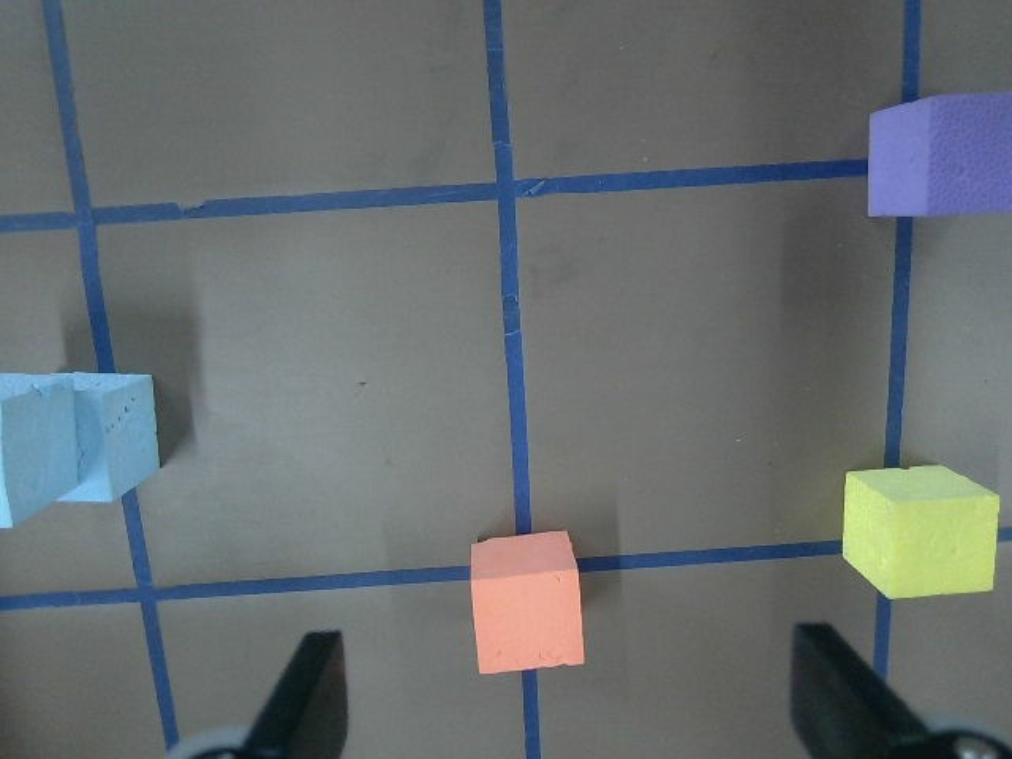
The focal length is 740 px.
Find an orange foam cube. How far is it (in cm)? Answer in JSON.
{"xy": [525, 577], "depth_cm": 41.0}
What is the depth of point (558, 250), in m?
0.43
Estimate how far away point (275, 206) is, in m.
0.42
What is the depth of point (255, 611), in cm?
47.3
